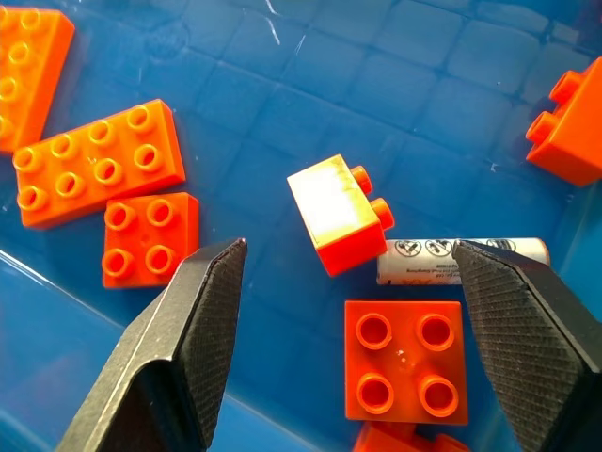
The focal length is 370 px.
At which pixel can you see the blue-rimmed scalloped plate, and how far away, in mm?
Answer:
Can't see any blue-rimmed scalloped plate
Could you estimate how far pixel <137, 324> is from the camera in mm? Just the number.
Answer:
66
I'd like to know the distance between pixel <597, 247> and the battery located at <423, 262>. Give it in mm. Just the number.
Answer:
53
In three-dimensional space, how far apart are pixel <116, 176> and pixel <28, 124> in mm? Just the number.
Answer:
55
